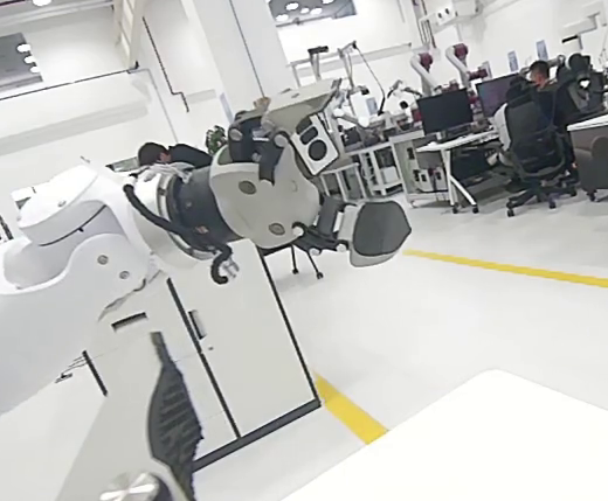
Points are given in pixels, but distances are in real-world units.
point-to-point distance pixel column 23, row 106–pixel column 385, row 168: 392 centimeters.
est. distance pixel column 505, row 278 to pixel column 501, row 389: 258 centimeters.
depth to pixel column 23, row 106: 637 centimeters.
